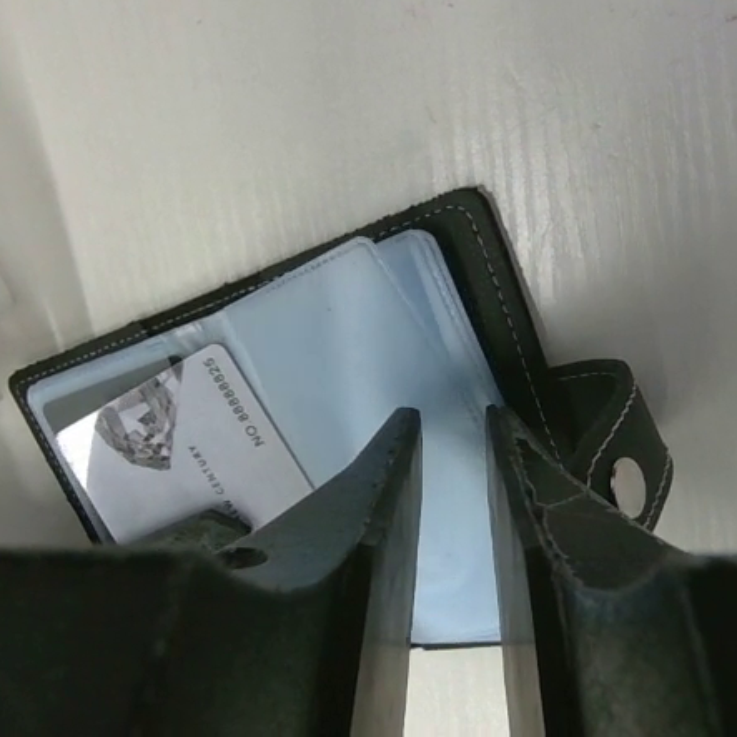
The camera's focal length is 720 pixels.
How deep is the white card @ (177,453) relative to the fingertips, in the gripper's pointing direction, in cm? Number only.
1.1
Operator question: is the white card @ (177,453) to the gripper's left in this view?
yes
